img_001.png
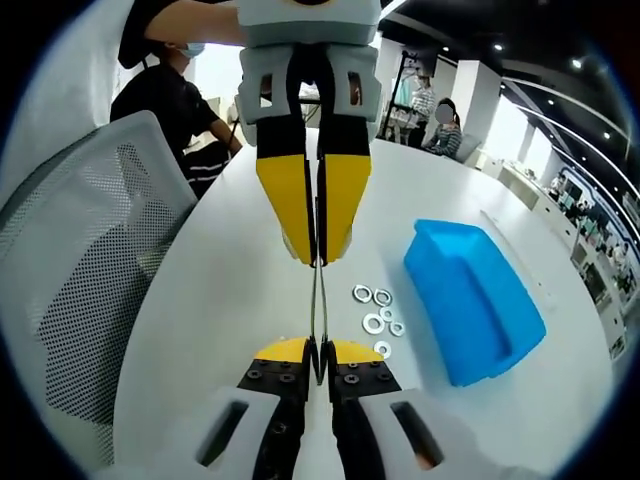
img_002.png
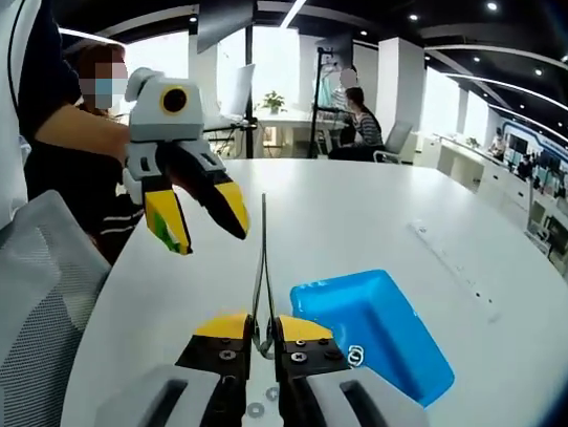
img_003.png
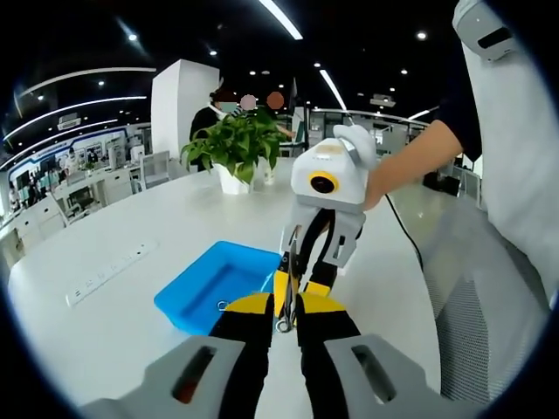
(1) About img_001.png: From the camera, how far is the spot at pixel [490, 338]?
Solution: approx. 15.5 centimetres
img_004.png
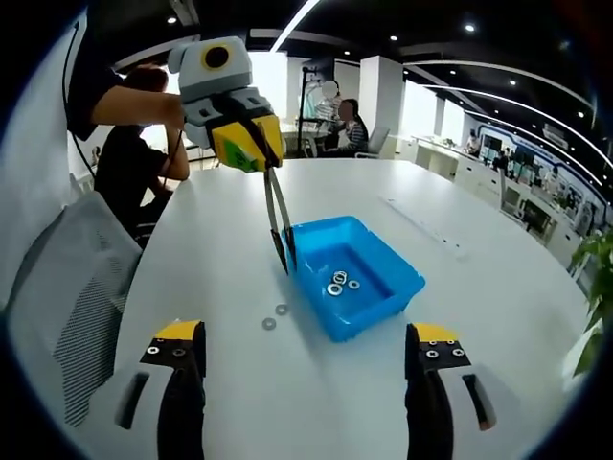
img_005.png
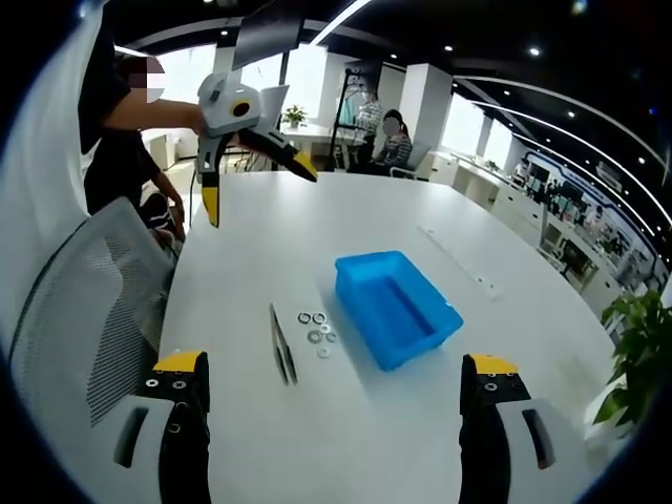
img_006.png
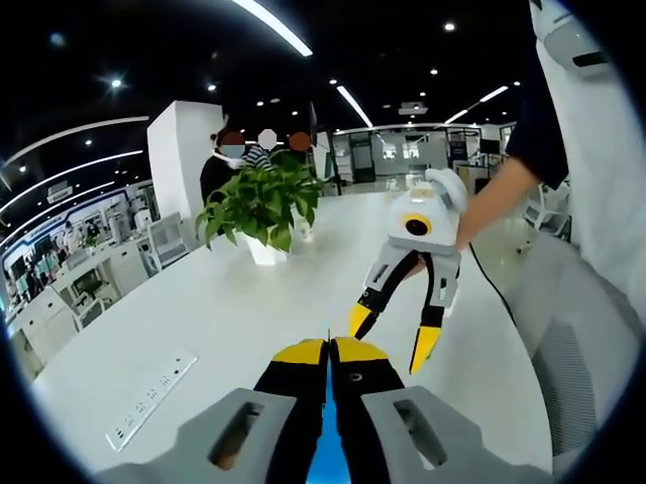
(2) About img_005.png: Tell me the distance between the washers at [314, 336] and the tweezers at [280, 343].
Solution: approx. 4.3 centimetres
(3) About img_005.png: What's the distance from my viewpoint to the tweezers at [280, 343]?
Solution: approx. 25.0 centimetres
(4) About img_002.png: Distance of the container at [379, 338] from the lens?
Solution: approx. 21.0 centimetres
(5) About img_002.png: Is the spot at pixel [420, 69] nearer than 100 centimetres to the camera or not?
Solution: nope
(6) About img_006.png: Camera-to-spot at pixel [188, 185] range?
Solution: approx. 247.5 centimetres
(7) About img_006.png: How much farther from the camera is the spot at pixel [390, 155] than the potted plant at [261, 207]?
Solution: approx. 476.9 centimetres
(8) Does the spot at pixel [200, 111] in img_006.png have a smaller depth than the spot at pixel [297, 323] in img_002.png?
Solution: nope
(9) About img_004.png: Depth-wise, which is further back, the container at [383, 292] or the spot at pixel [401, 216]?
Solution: the spot at pixel [401, 216]
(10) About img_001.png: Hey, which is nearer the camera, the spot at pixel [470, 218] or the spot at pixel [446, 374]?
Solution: the spot at pixel [446, 374]
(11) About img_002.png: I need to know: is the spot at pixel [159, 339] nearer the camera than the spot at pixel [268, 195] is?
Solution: yep
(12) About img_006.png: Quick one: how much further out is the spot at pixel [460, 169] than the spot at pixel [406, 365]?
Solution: approx. 417.2 centimetres
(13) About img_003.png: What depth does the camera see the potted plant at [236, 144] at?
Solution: approx. 56.3 centimetres
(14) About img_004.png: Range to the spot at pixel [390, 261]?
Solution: approx. 25.1 centimetres
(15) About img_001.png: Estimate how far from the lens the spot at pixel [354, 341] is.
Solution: approx. 15.2 centimetres
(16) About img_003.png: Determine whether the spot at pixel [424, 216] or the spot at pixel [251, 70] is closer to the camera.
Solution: the spot at pixel [424, 216]
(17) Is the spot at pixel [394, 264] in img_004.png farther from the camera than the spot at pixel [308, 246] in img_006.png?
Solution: nope
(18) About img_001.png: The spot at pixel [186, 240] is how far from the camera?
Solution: approx. 20.1 centimetres
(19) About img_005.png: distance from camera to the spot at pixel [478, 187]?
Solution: approx. 281.2 centimetres
